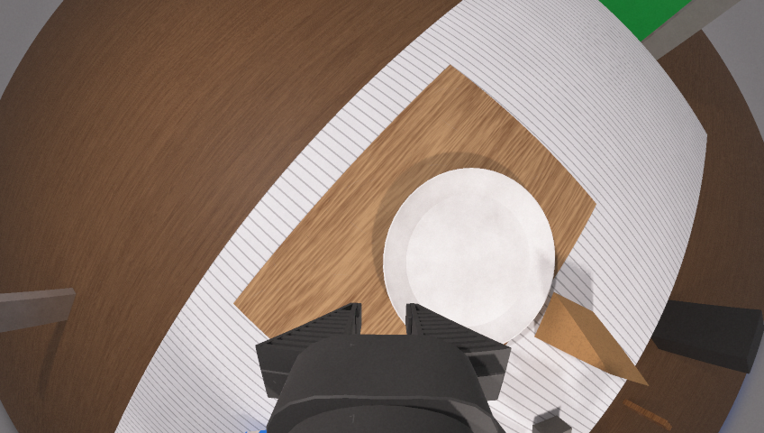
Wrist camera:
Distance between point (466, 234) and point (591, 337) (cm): 20 cm
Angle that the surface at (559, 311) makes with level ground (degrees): 90°
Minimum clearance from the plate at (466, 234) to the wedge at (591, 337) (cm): 3 cm
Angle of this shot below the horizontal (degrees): 84°
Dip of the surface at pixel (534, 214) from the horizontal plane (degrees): 37°
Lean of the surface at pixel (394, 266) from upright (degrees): 54°
